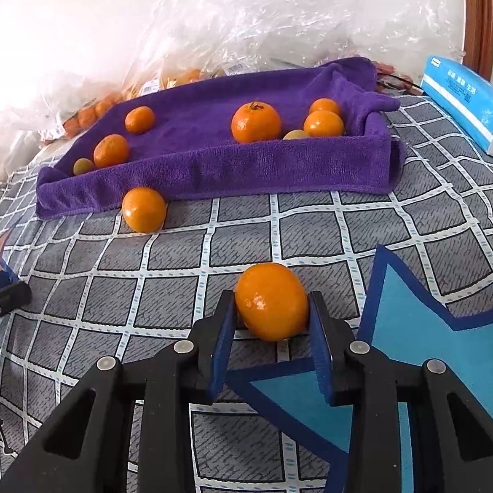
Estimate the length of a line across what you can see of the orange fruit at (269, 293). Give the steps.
True size ≈ 3.4 cm
Opposite edges: (262, 263), (281, 339)
Size in the image = √((281 - 262)² + (339 - 263)²) = 78 px
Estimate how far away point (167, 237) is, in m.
0.17
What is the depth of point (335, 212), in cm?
16.4
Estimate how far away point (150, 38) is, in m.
0.32
